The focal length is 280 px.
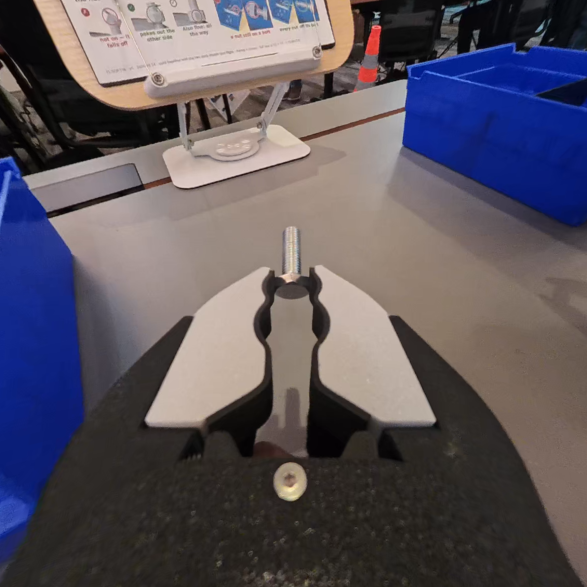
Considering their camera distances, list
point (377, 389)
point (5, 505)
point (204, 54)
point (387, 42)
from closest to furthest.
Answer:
point (377, 389), point (5, 505), point (204, 54), point (387, 42)

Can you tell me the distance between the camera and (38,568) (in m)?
0.043

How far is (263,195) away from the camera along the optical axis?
37.5 cm

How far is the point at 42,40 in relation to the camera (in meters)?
1.075

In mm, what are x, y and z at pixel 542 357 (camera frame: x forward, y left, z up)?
(201, -183, -47)

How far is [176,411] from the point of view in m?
0.065

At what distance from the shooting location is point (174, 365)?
0.076 m

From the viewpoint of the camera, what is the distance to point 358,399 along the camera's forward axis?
6.8cm

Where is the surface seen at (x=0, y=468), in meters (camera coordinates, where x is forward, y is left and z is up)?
(0.109, 0.114, -0.068)

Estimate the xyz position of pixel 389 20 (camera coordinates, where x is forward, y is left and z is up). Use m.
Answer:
(2.097, -0.746, 2.107)

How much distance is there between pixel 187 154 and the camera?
0.472 metres

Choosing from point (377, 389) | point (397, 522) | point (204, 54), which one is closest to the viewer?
point (397, 522)

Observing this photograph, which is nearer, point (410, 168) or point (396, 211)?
point (396, 211)

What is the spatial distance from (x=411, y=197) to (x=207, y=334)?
344 mm

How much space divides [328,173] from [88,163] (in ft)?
1.396

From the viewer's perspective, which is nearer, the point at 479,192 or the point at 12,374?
the point at 12,374

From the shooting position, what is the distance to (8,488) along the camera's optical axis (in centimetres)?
11.3

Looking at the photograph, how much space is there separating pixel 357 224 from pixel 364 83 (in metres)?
1.748

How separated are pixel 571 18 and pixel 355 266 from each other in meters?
2.283

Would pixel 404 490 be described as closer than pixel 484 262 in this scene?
Yes

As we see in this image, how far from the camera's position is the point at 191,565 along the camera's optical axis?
1.59 inches

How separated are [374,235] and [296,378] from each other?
0.184 meters

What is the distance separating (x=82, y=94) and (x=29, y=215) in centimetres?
148.9
